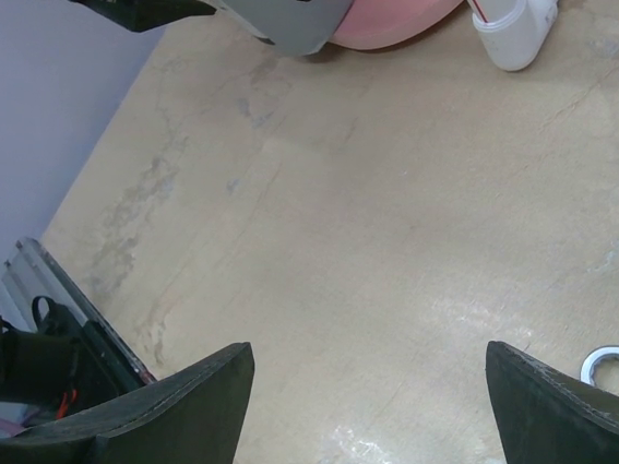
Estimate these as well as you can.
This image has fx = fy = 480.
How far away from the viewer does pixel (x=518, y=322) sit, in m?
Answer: Its depth is about 0.248 metres.
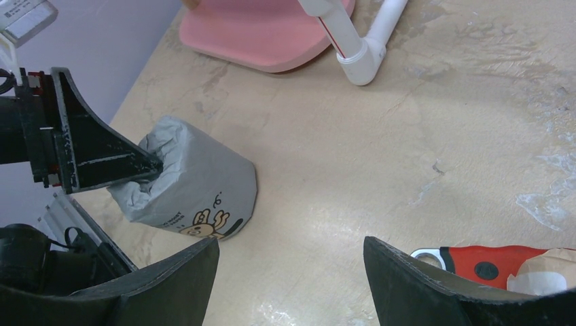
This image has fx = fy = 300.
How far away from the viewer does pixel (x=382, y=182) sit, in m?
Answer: Its depth is about 0.285 metres.
